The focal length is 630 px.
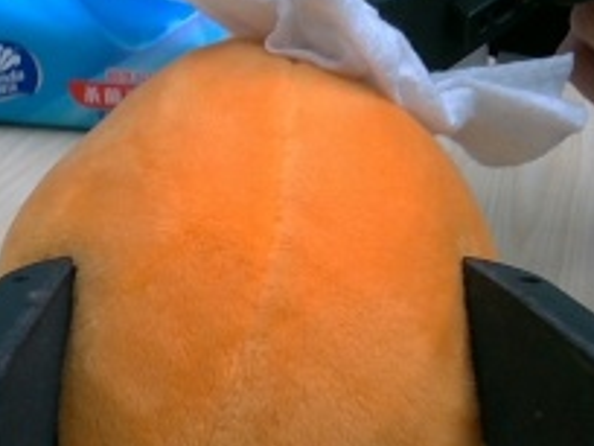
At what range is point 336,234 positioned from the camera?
8.5cm

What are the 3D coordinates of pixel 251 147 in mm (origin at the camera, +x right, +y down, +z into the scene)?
(-7, -10, 89)

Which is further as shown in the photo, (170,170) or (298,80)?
(298,80)

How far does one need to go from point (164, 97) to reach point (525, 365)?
0.208ft

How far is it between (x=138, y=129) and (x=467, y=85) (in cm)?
6.6

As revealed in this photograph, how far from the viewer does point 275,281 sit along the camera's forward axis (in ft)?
0.26

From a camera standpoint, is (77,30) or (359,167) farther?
(77,30)

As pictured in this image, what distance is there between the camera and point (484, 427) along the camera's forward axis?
90mm

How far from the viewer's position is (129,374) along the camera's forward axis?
0.08 metres

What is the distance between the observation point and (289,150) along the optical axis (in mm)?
88

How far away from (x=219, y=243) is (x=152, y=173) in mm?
16

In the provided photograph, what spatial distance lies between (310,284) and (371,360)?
0.01m

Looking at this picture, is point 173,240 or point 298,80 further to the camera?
point 298,80

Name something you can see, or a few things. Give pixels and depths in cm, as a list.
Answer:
- ball [263, 202]: 8.4 cm

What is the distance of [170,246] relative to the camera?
0.08 metres

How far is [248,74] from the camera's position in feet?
0.36

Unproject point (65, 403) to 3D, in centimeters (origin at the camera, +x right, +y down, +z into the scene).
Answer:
(-3.1, 2.4, 7.9)

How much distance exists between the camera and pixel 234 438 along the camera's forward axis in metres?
0.07
